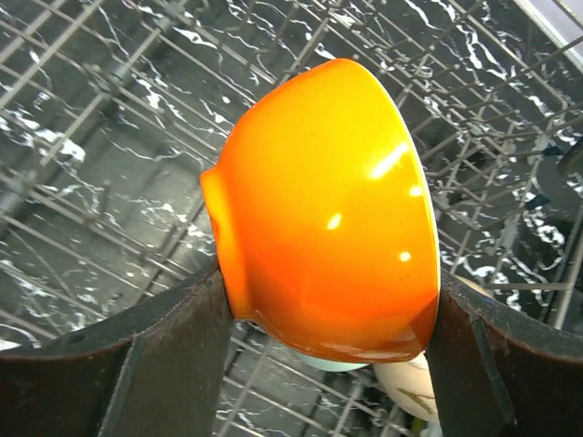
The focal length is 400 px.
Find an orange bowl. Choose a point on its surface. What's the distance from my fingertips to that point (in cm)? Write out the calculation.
Where the fingertips would meet: at (326, 265), depth ~ 14.9 cm
Orange bowl: at (314, 185), depth ~ 10.7 cm
Forward = object depth - fingertip depth = 10.7 - 14.9 = -4.2 cm
Right of the fingertips ~ -0.2 cm
Down from the fingertips ~ -2.6 cm
Distance = sqrt(forward**2 + right**2 + down**2) = sqrt((-4.2)**2 + (-0.2)**2 + (-2.6)**2) = 4.9 cm
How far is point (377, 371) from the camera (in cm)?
30.7
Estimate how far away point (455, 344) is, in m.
0.104
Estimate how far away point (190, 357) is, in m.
0.098
